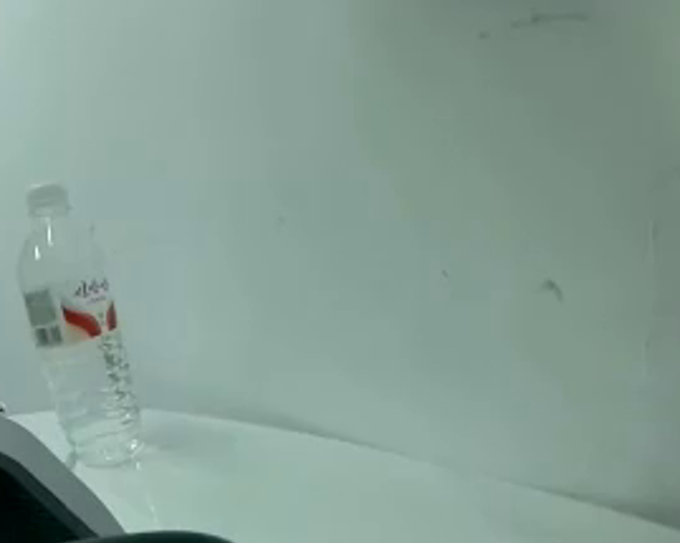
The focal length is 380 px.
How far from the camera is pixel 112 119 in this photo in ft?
1.30

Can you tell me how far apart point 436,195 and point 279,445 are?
212mm

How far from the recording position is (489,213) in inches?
8.73

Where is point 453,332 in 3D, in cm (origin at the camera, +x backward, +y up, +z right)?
(-23.6, -3.5, 7.1)

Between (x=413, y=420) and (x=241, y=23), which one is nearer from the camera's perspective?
(x=413, y=420)

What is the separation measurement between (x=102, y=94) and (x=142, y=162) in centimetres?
12.8

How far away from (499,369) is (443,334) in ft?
0.13

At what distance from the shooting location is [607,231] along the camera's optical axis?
190mm

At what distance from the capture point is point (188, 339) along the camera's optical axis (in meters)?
0.37

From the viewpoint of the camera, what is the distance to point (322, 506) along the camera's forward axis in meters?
0.20

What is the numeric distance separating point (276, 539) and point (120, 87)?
1.528ft

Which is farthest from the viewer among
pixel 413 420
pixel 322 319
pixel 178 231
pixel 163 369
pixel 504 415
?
pixel 163 369

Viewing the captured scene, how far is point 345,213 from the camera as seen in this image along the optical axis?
26.8 centimetres

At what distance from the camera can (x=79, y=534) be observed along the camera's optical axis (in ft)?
0.31

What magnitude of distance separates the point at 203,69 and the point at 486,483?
387 millimetres

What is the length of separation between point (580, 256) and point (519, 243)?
3.3cm

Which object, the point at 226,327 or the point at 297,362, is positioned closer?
the point at 297,362

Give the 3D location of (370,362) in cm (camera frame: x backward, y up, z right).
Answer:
(-26.6, -6.3, 2.2)

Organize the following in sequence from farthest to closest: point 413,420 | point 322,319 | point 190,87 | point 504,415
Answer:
1. point 190,87
2. point 322,319
3. point 413,420
4. point 504,415

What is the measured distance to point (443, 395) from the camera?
0.24 m

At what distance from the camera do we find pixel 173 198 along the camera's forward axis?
0.36 meters

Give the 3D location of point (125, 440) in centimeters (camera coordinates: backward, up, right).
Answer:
(-25.6, -13.2, -17.3)

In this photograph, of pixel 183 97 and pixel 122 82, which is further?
pixel 122 82
